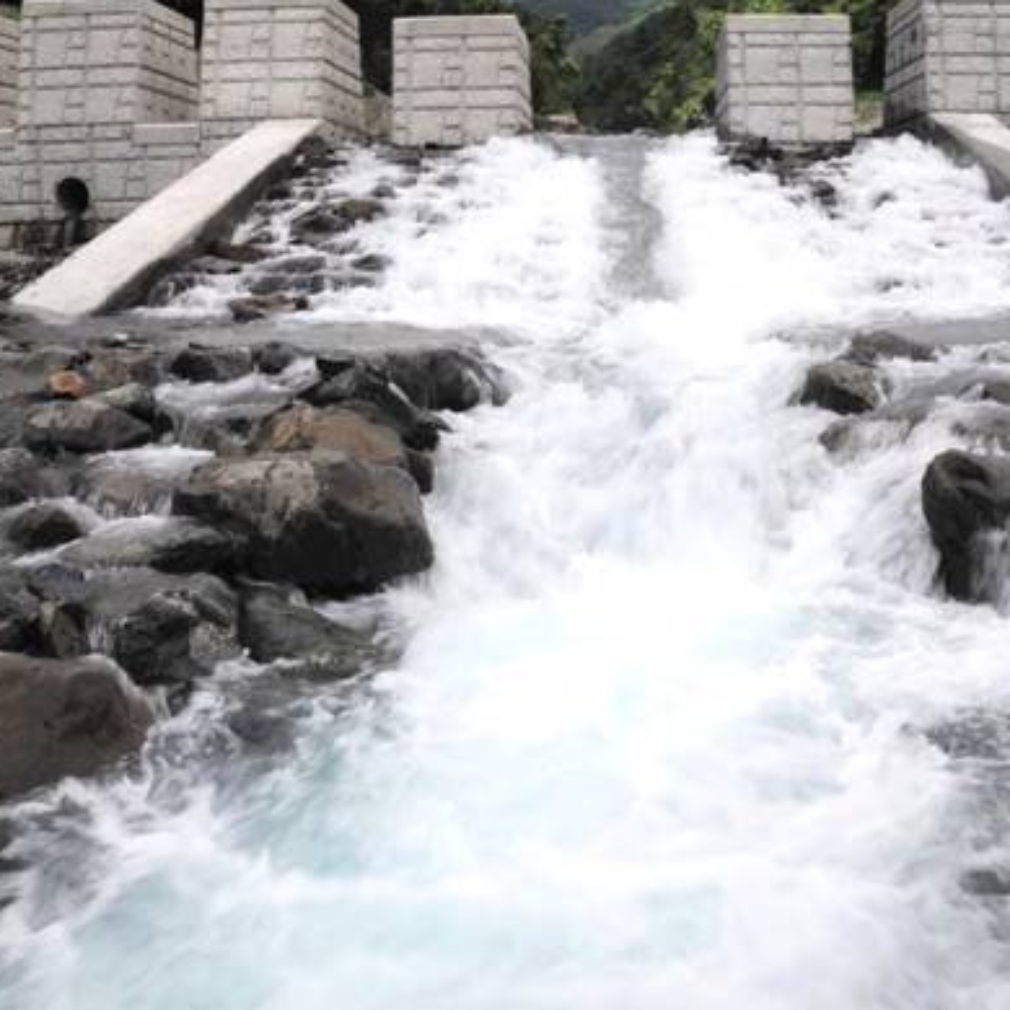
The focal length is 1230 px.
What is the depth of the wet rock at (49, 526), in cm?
490.2
